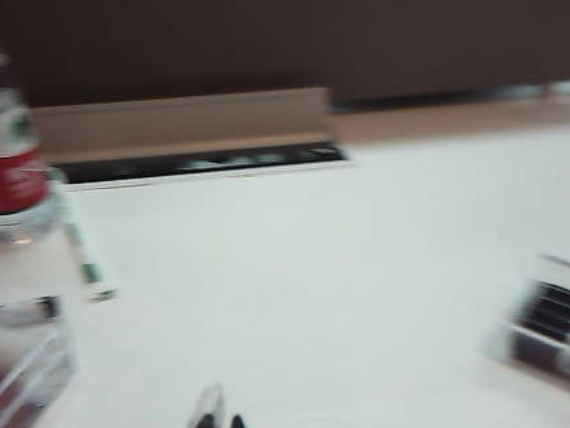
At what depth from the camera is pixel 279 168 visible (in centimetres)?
65.3

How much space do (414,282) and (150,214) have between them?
0.260 meters

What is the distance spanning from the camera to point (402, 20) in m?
0.720

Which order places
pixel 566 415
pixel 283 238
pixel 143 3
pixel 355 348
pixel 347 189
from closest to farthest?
pixel 566 415 < pixel 355 348 < pixel 283 238 < pixel 347 189 < pixel 143 3

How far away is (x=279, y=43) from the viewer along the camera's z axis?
710 mm

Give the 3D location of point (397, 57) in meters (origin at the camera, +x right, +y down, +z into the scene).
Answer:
(0.140, -0.196, 0.743)

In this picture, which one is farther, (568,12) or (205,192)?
(568,12)

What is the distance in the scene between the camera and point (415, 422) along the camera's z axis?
13.87 inches

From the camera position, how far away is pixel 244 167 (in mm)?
659

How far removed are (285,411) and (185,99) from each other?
0.436 metres

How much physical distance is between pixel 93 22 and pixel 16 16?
3.21 inches

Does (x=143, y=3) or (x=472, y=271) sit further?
(x=143, y=3)

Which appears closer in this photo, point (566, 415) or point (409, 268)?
point (566, 415)

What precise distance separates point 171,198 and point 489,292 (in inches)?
12.37

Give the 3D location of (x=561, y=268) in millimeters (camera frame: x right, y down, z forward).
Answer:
(220, 43, 481)

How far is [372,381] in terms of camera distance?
1.246 feet

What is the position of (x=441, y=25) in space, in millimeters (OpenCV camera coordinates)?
(192, -231, 731)

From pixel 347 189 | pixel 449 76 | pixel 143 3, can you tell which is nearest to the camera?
pixel 347 189

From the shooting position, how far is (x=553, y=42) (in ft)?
2.520

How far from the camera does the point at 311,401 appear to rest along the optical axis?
1.204 feet

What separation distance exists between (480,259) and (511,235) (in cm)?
5.0

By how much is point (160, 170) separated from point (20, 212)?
177 mm

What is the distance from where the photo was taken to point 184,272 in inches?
19.22
